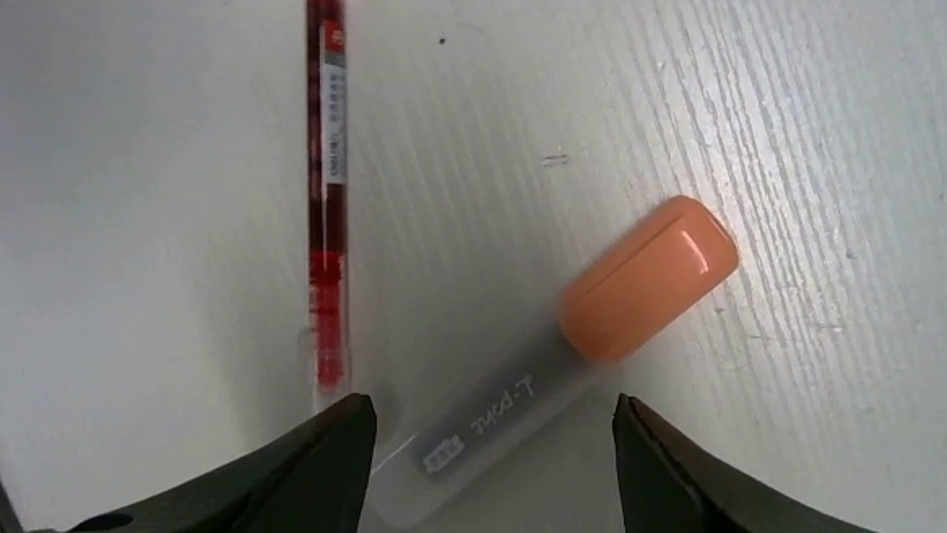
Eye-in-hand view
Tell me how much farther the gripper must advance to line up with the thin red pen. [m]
0.054 meters
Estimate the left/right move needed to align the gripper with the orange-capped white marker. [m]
0.015 meters right
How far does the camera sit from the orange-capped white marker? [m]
0.166 meters
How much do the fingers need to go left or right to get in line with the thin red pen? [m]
0.045 meters left
